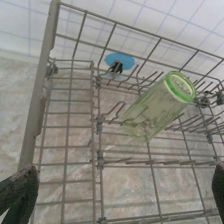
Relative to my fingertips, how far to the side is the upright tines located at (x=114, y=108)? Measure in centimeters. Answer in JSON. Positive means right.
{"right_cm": -2.4}

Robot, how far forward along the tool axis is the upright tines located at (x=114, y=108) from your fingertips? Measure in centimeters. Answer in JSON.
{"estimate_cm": 32.9}

